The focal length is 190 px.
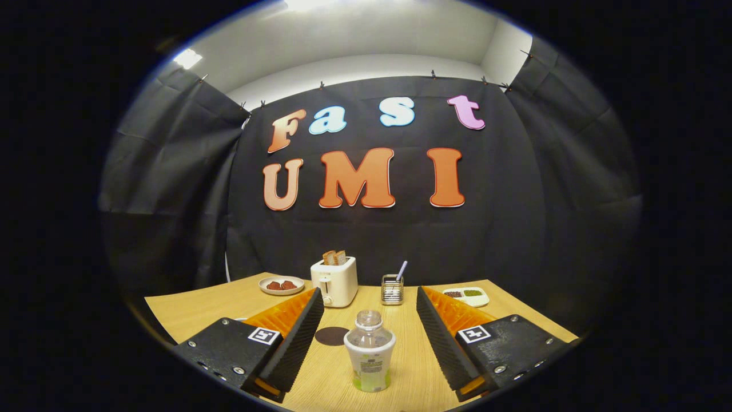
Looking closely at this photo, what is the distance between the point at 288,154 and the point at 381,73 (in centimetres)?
86.1

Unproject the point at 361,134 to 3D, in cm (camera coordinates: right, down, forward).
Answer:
(-4.5, -42.8, 81.1)

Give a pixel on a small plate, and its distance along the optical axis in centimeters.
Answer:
(281, 285), 57.8 centimeters

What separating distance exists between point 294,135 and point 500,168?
3.549 ft

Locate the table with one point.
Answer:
(189, 312)

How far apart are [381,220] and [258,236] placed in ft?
2.31

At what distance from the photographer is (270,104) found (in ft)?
3.58

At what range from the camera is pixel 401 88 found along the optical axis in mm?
809

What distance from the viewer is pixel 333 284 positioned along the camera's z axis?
483mm

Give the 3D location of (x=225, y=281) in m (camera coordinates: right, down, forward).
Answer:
(-1.000, 0.534, 0.910)

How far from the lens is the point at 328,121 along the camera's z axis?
872 millimetres

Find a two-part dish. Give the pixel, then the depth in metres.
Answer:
(466, 295), 0.500 metres

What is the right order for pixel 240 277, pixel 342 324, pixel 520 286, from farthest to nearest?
pixel 240 277 → pixel 520 286 → pixel 342 324

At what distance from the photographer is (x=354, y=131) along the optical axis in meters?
0.82

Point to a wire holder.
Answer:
(392, 289)

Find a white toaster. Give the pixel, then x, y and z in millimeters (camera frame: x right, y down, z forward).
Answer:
[335,281], at (-99, 219, 486)

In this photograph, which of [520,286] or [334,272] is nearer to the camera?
[334,272]

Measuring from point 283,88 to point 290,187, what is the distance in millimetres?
1170

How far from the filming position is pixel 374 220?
760mm

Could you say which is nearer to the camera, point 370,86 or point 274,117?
point 370,86

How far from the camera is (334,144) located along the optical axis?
2.742 ft

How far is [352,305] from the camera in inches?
18.81
